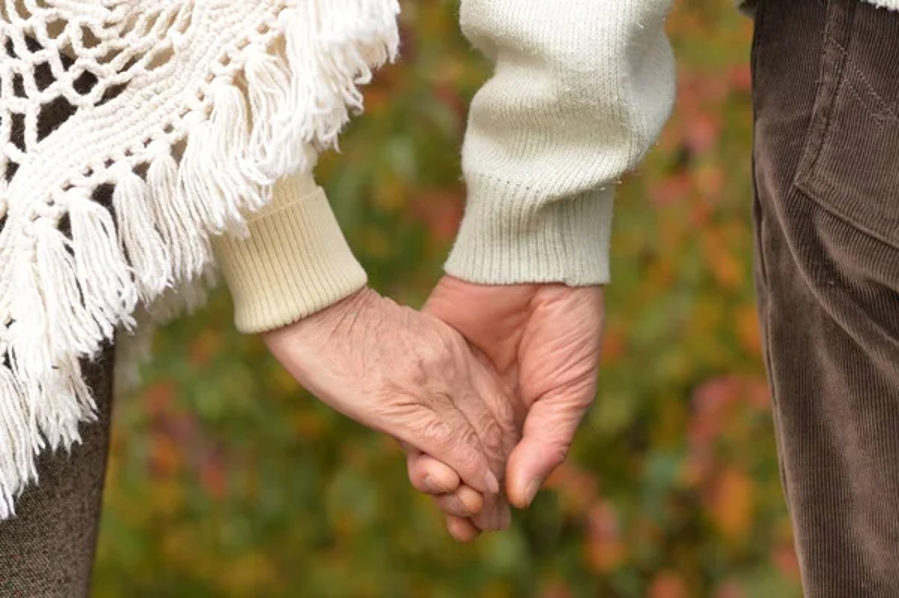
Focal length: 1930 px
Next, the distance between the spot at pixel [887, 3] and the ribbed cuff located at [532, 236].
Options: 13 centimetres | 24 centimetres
24 centimetres
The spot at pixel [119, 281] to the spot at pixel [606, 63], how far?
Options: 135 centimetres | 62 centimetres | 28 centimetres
28 centimetres
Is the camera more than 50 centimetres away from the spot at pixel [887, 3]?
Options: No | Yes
Yes
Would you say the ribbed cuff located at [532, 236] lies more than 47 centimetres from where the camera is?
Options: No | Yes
Yes
